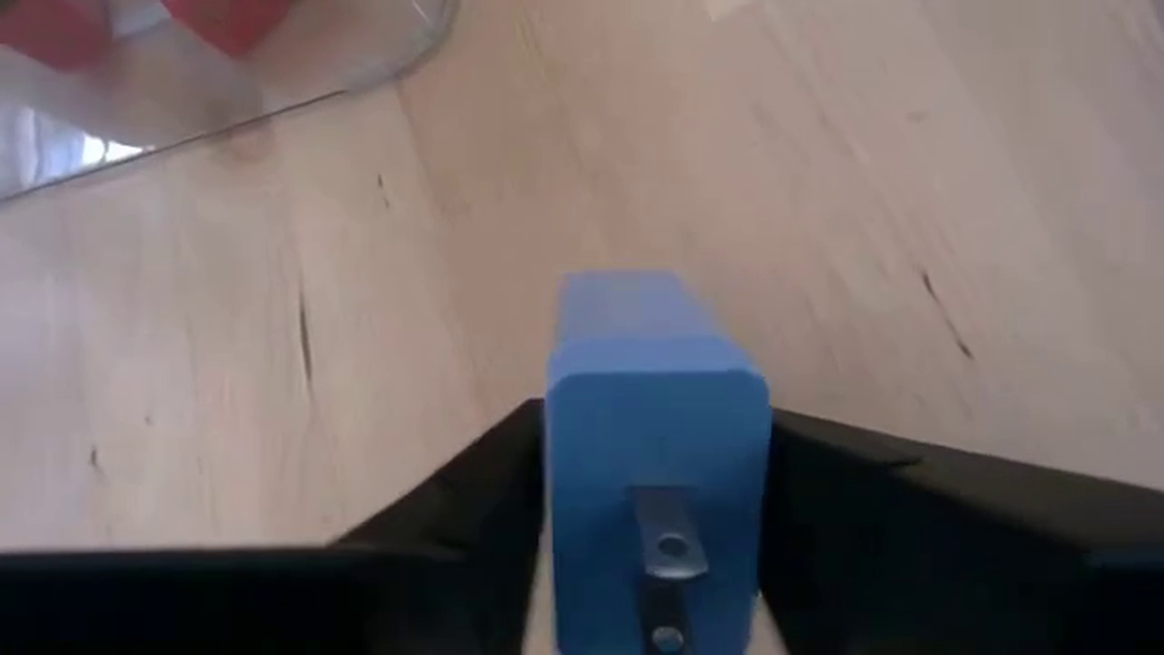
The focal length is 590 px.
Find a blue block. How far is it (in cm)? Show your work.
Position in the image: (657, 397)
Endpoints: (548, 463), (764, 463)
Apparent span = 764 - 548 = 216 px
Physical span: about 2.9 cm
Depth = focal length * physical span / apparent span = 590 * 2.9 / 216 = 7.9 cm
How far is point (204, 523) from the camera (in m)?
0.182
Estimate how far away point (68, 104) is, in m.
0.234
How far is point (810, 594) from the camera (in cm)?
7.0
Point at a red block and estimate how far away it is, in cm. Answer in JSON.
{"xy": [75, 30], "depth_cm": 22.0}
